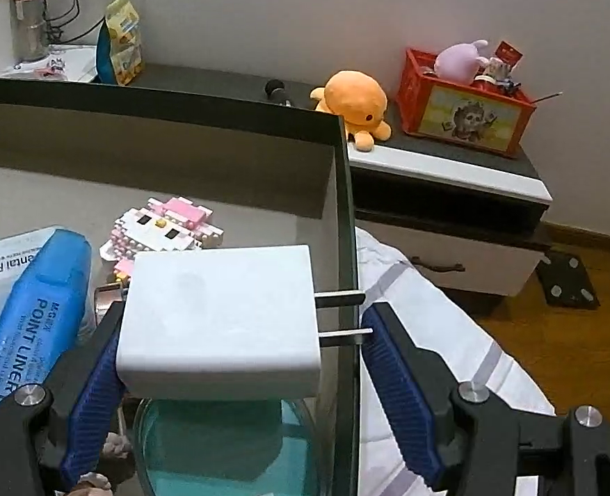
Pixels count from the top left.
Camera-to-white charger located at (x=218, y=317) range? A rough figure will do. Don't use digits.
One hundred two millimetres
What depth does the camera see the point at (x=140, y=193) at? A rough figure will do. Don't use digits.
Two hundred thirty-two millimetres
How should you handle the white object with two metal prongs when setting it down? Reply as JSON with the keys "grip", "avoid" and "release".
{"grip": "firm but gentle, keeping hold until it is supported", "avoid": "bending the metal prongs or knocking them on the box wall", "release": "lower it onto a clear flat spot, then open the fingers slowly"}
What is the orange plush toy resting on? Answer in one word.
Cabinet
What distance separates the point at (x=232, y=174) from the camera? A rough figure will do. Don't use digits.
Two hundred thirty-eight millimetres
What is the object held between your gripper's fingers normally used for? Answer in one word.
Charging
